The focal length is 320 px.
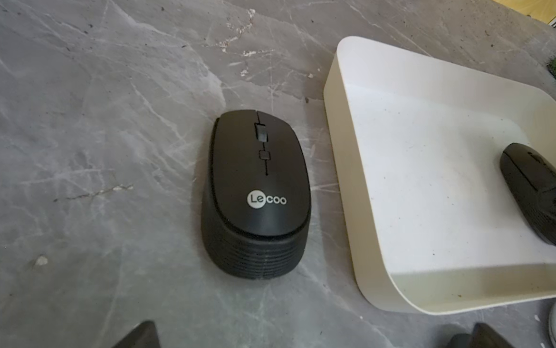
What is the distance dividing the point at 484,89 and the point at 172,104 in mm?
289

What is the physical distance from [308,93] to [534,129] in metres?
0.273

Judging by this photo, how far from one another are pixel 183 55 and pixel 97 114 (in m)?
0.071

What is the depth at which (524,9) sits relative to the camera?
1.886 feet

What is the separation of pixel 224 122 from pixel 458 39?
14.19 inches

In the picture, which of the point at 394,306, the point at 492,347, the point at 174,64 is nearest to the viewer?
the point at 492,347

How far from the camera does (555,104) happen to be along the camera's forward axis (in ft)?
1.012

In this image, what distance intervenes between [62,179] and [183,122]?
0.226 ft

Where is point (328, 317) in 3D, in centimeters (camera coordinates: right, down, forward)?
(2.9, 7.5, 18.0)

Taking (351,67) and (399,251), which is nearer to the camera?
(399,251)

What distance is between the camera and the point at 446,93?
295mm

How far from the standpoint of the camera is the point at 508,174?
11.18 inches

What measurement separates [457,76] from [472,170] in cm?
8.3

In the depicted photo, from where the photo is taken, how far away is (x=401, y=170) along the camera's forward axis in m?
0.249

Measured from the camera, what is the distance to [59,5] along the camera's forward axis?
8.52 inches

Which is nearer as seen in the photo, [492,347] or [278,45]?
[492,347]

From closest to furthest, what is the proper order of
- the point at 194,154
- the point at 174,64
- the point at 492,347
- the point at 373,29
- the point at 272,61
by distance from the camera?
1. the point at 492,347
2. the point at 194,154
3. the point at 174,64
4. the point at 272,61
5. the point at 373,29

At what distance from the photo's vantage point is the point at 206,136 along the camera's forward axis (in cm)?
20.8

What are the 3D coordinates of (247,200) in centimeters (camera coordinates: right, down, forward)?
(-1.4, 1.2, 16.2)

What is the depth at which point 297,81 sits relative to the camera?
257 millimetres

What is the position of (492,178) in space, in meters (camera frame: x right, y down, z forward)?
(0.203, 0.004, 0.282)

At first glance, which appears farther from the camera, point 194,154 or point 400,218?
point 400,218

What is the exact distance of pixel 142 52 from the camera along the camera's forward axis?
0.221 meters
